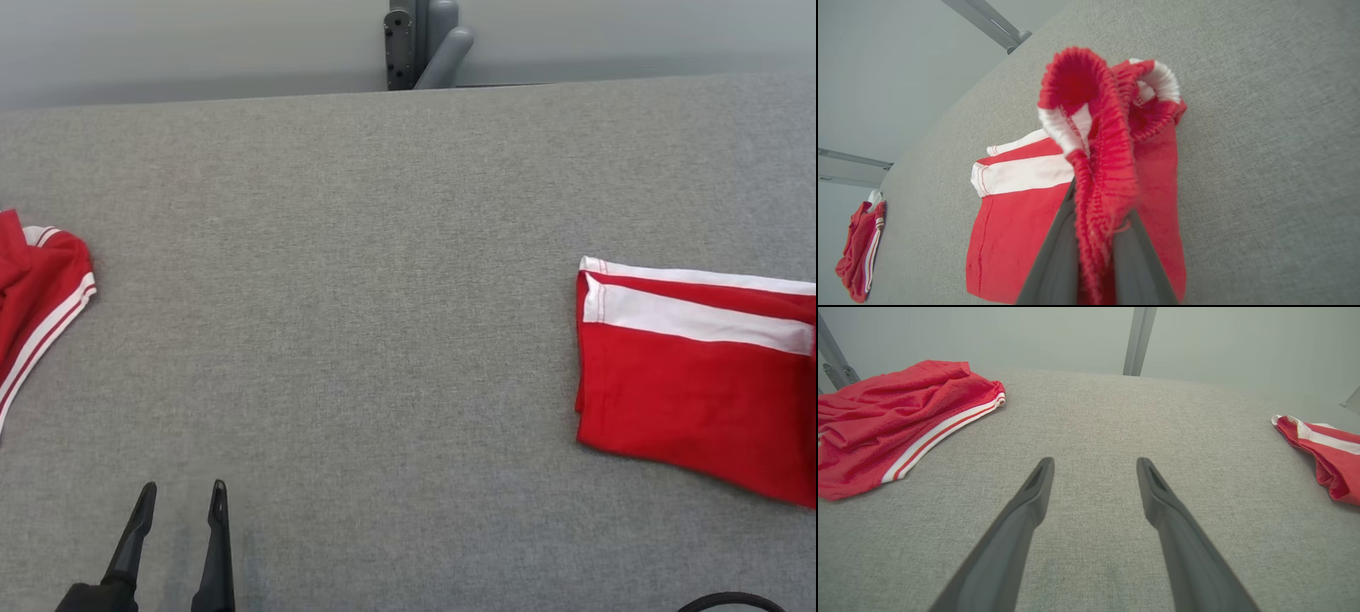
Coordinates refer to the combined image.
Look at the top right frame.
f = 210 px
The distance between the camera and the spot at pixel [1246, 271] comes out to 12 cm.
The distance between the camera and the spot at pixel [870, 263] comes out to 43 cm.
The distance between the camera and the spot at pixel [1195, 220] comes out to 14 cm.
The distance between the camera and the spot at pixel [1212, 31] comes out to 17 cm.
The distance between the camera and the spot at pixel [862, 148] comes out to 83 cm.
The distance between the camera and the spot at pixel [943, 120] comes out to 41 cm.
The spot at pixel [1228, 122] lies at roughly 14 cm from the camera.
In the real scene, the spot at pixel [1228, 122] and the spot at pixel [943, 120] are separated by 47 cm, point to point.
